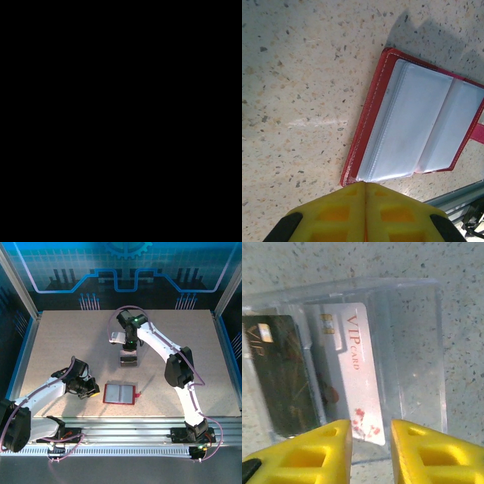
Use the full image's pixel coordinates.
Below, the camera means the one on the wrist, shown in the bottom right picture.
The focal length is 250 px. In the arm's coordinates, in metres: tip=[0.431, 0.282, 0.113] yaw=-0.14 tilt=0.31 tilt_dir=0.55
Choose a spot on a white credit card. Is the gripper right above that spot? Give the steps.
White credit card: at (348, 368)
Where the gripper would land: (349, 377)
Gap right in the picture ≈ 0.000 m
Gap up in the picture ≈ 0.005 m
Picture right, in the arm's axes = (cos(yaw), sin(yaw)) = (cos(-0.14), sin(-0.14)) = (0.990, -0.140)
Picture up, in the arm's axes = (-sin(yaw), cos(yaw)) = (0.140, 0.990)
Move = gap right * picture right + gap up * picture up = 0.000 * (0.990, -0.140) + 0.005 * (0.140, 0.990) = (0.001, 0.005) m
New position = tip + move = (0.431, 0.282) + (0.001, 0.005) = (0.432, 0.287) m
Distance to move = sqrt(0.001^2 + 0.005^2) = 0.005 m
Lined up (within 0.02 m)? 0.005 < 0.02, so yes
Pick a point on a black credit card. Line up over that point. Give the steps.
Black credit card: at (280, 375)
Where the gripper would land: (349, 377)
Gap right in the picture ≈ -0.039 m
Gap up in the picture ≈ -0.002 m
Picture right, in the arm's axes = (cos(yaw), sin(yaw)) = (cos(-0.14), sin(-0.14)) = (0.990, -0.140)
Picture up, in the arm's axes = (-sin(yaw), cos(yaw)) = (0.140, 0.990)
Move = gap right * picture right + gap up * picture up = -0.039 * (0.990, -0.140) + (-0.002) * (0.140, 0.990) = (-0.039, 0.003) m
New position = tip + move = (0.431, 0.282) + (-0.039, 0.003) = (0.392, 0.285) m
Distance to move = sqrt((-0.039)^2 + 0.003^2) = 0.039 m
Lined up before the move (within 0.02 m)? 0.039 >= 0.02, so no
